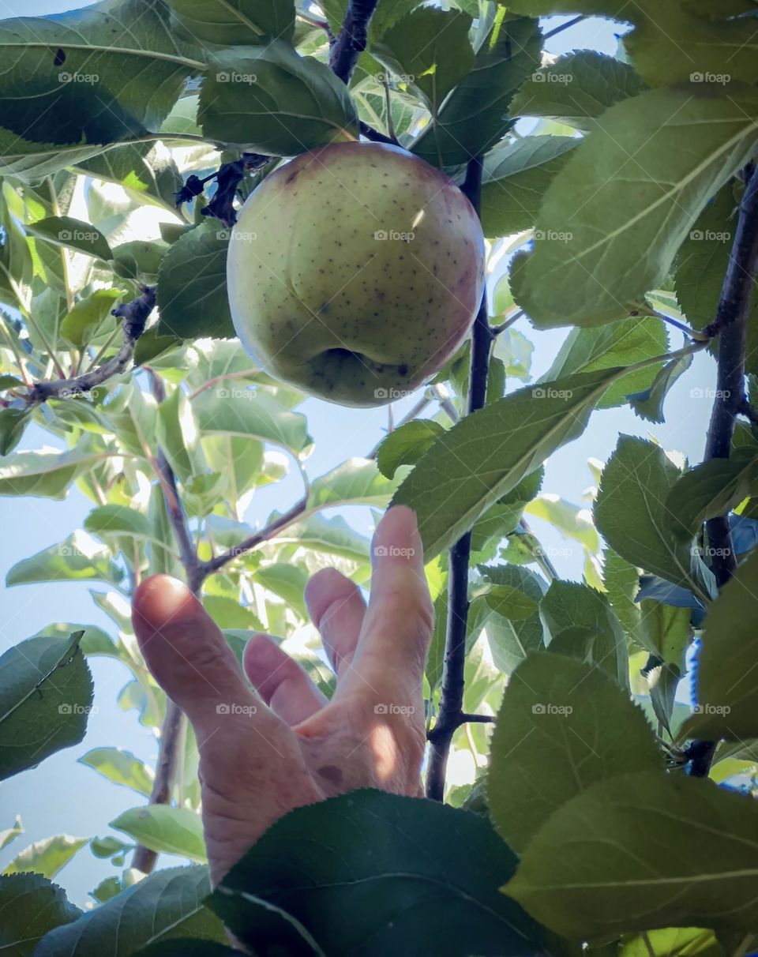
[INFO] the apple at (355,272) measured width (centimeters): 8.0
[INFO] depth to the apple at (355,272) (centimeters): 39.4
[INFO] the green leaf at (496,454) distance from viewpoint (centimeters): 40.0
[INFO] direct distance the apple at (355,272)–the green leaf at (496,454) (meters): 0.070
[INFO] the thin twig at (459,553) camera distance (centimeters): 43.7
